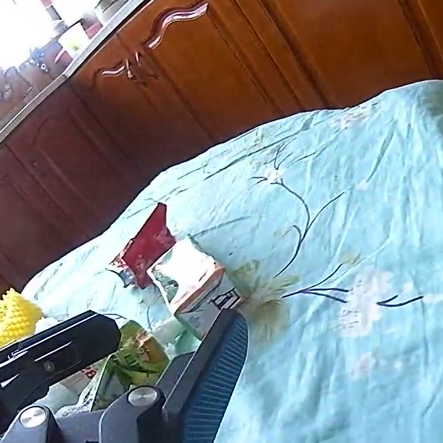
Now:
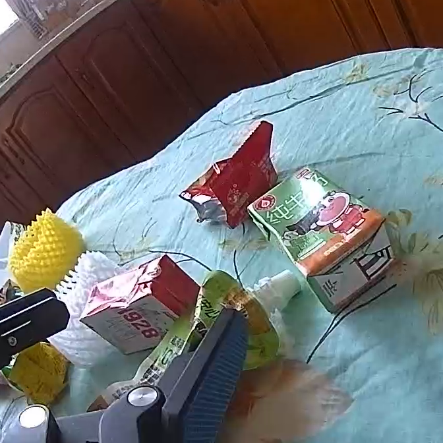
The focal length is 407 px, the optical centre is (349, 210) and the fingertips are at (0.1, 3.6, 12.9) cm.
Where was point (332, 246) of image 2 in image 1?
[190, 292]
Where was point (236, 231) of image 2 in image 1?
[147, 291]
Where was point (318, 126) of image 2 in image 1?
[209, 200]
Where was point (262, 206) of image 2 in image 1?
[155, 269]
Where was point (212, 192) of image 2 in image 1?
[125, 263]
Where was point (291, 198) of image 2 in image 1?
[172, 261]
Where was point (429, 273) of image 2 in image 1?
[262, 304]
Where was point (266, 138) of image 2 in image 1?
[162, 216]
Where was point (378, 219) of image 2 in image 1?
[220, 269]
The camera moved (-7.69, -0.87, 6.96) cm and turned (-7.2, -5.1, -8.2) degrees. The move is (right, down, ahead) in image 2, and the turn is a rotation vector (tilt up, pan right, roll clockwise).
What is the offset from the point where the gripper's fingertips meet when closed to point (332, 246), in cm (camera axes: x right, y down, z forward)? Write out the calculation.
Match in image 1: (190, 292)
Lens distortion: too large to triangulate
Depth by eye ≈ 18.8 cm
Right of the camera = (x - centre x) · depth / focal length = (332 - 349) · 18.8 / 407 = -0.8 cm
Down from the camera = (y - centre y) · depth / focal length = (246 - 210) · 18.8 / 407 = 1.7 cm
From the fingertips = (right, down, depth) - fingertips = (-0.8, 1.7, 18.8) - (0.1, 3.6, 12.9) = (-0.9, -1.9, 5.9) cm
Would closing now pinch that exact spot? no
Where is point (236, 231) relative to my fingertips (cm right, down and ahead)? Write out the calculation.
Match in image 1: (147, 291)
Lens distortion: too large to triangulate
Depth by eye ≈ 29.2 cm
Right of the camera ≈ -8.4 cm
Down from the camera ≈ 1.5 cm
From the fingertips = (right, down, depth) - fingertips = (-8.4, 1.5, 29.2) - (0.1, 3.6, 12.9) = (-8.5, -2.1, 16.3) cm
Would closing now pinch that exact spot? no
